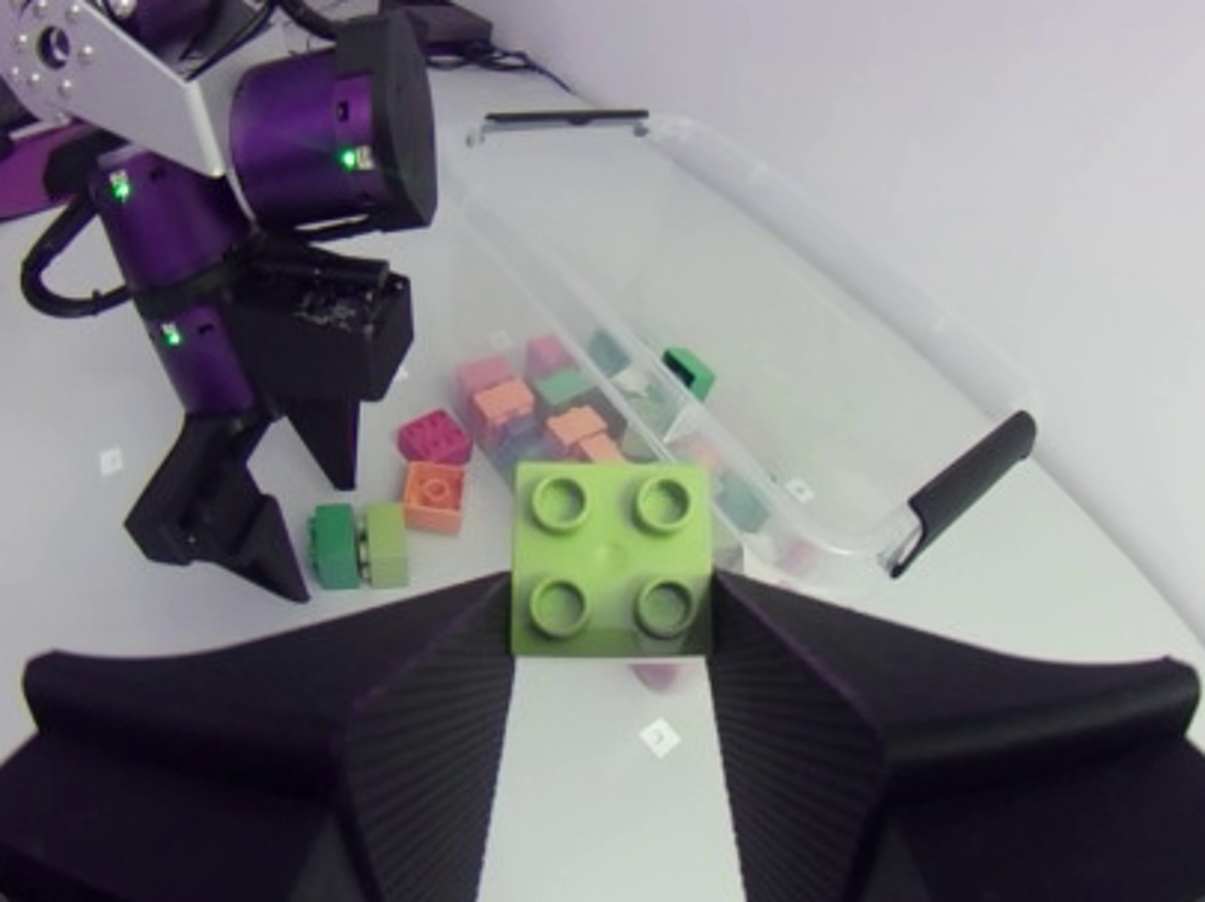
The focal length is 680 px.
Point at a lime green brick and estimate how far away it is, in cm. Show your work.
Position in the image: (611, 564)
Edge pixels: (513, 559), (712, 559)
Apparent size = 712 - 513 = 199 px
Physical size ~ 3.1 cm
Distance from the camera = focal length * physical size / apparent size = 680 * 3.1 / 199 = 10.6 cm
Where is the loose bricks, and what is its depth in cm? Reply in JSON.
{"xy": [358, 540], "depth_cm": 32.4}
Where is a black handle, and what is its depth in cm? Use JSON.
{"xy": [971, 474], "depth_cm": 21.2}
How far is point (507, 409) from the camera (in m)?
0.350
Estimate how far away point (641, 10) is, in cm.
78.0
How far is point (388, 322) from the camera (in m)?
0.219
